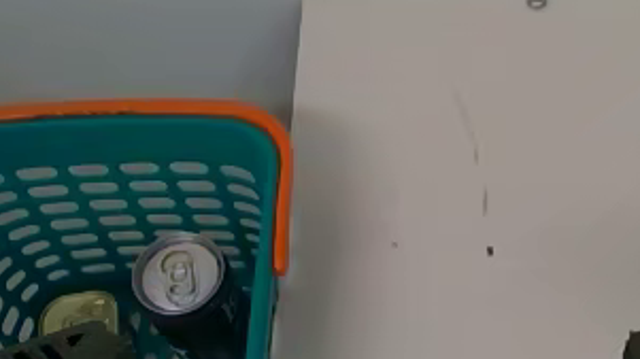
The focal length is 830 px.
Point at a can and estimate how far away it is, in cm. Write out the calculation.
Position in the image: (186, 285)
Edges: (163, 337), (239, 290)
Size in the image = √((239 − 163)² + (337 − 290)²) = 89 px
Physical size ≈ 5.2 cm
Distance = focal length × physical size ÷ size in the image = 830 × 5.2 ÷ 89 = 48.5 cm
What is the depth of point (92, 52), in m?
0.656
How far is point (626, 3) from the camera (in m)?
0.599
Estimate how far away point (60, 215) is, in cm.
58.3
